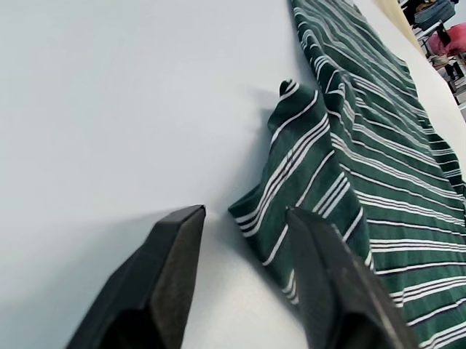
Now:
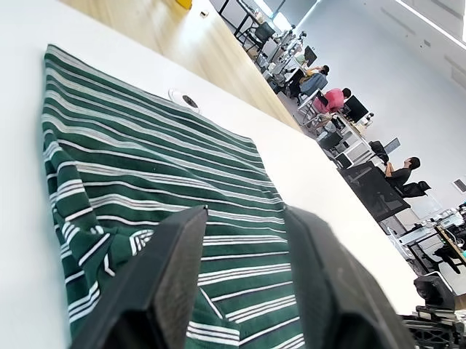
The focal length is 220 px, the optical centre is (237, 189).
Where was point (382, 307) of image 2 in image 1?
on the gripper
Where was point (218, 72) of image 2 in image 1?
out of view
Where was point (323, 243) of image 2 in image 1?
on the gripper
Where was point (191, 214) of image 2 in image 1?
on the gripper
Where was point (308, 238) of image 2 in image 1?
on the gripper
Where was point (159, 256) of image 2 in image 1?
on the gripper
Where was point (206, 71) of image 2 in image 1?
out of view
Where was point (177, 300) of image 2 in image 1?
on the gripper
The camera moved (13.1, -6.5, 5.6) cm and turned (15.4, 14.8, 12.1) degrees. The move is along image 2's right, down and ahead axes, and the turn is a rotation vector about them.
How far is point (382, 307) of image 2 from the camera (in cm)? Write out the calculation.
Match in image 1: it moves with the camera, so can't triangulate
Depth by eye: about 5.3 cm
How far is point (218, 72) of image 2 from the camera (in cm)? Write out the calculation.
Match in image 1: out of view, so can't triangulate
Depth by eye: about 60.8 cm
